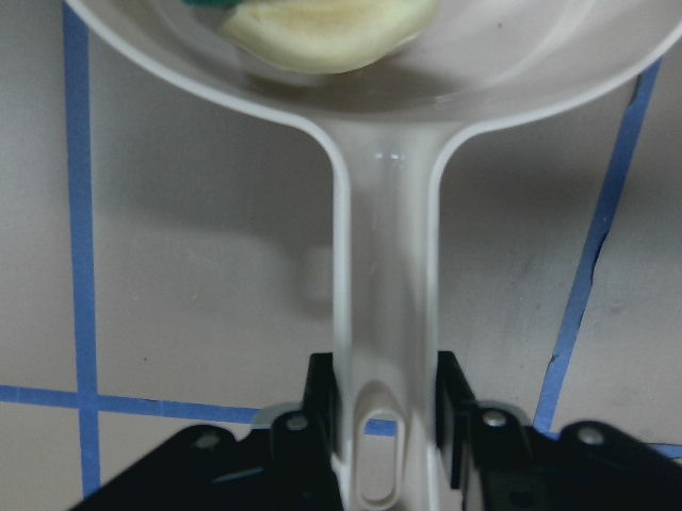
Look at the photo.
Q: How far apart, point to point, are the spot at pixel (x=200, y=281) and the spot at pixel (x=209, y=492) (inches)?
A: 5.8
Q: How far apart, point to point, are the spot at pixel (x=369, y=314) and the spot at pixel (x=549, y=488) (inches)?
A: 3.0
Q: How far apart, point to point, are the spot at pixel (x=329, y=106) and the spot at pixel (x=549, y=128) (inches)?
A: 3.9
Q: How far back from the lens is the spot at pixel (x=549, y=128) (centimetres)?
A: 21.9
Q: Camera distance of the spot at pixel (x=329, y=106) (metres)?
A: 0.193
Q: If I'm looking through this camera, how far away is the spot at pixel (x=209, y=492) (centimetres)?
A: 9.6
